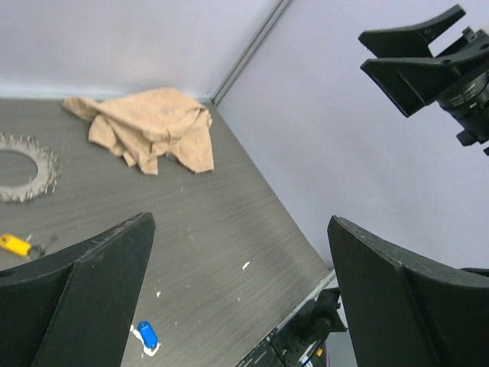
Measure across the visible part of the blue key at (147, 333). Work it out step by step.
Physical size ~ 4.8 cm
Edges: (141, 321), (154, 347)
Size in the image = sqrt((154 - 141)**2 + (347 - 321)**2) = 29 px
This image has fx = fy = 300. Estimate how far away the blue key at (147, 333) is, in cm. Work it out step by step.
Depth = focal length * physical size / size in the image = 300 * 4.8 / 29 = 49.7 cm
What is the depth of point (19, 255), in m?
0.474
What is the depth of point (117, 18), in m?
0.654
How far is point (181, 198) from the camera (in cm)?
74.1
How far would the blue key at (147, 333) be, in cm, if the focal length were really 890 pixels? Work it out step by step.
Depth = focal length * physical size / size in the image = 890 * 4.8 / 29 = 147.3 cm
